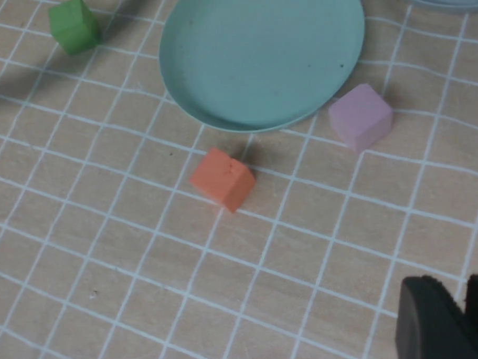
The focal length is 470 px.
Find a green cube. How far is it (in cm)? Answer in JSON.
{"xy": [74, 27], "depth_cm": 45.9}
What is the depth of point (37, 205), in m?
0.443
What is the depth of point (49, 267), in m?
0.419
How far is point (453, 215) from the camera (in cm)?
35.9
